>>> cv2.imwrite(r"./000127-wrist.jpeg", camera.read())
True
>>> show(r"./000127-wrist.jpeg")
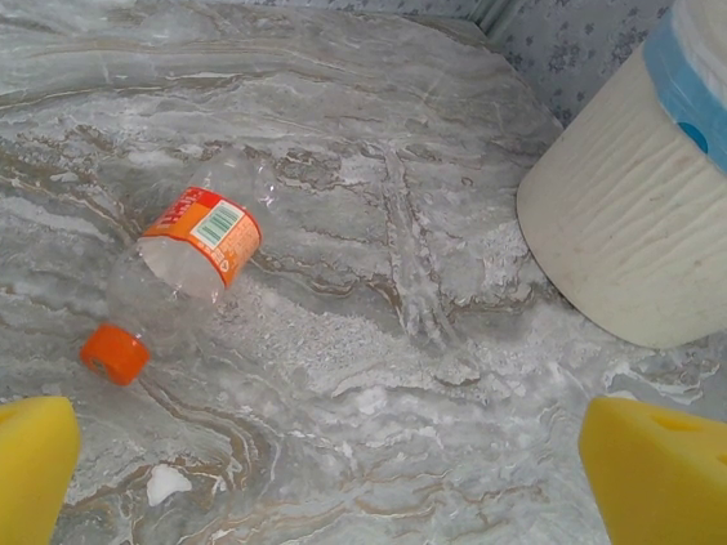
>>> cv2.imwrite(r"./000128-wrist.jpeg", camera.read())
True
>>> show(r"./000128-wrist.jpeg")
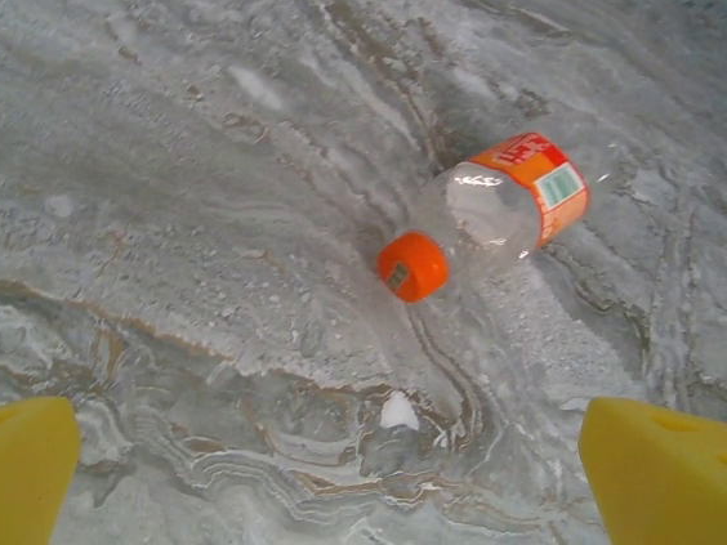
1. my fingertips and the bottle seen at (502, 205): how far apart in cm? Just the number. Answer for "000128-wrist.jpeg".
18.7
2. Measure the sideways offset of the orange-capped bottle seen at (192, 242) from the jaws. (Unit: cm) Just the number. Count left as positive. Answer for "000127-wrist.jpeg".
+7.3
